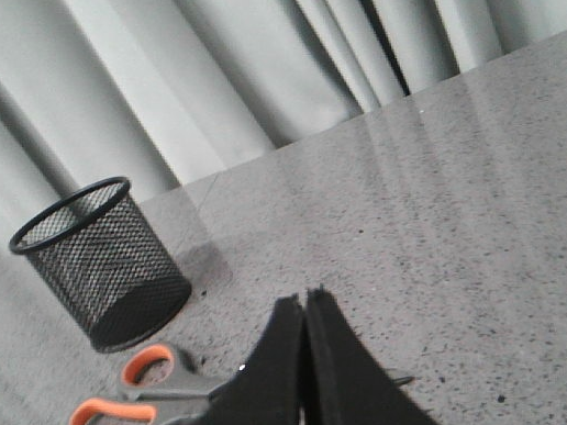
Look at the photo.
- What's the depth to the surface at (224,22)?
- 61.0 cm
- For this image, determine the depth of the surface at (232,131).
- 63.0 cm
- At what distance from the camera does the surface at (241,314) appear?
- 35.6 cm
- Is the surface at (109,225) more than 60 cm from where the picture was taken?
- Nope
